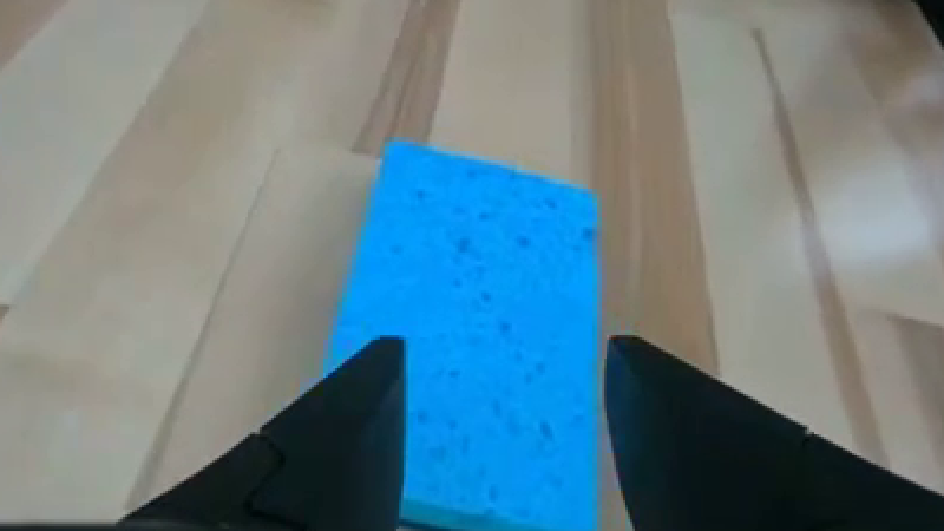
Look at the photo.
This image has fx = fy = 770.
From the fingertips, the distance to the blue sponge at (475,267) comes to 7.7 cm.
